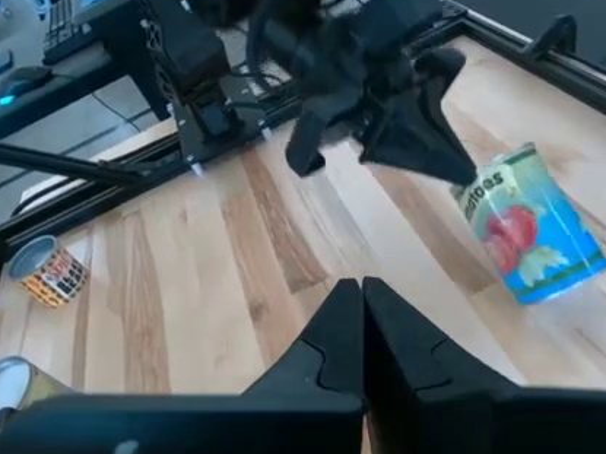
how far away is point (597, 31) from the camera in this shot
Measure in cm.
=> I'd say 202 cm.
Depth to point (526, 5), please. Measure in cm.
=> Around 238 cm.
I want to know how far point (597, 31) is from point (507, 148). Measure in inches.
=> Approximately 80 in.
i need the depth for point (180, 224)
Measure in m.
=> 0.59 m, roughly.
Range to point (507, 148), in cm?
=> Estimated at 48 cm.
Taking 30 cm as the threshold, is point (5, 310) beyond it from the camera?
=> yes
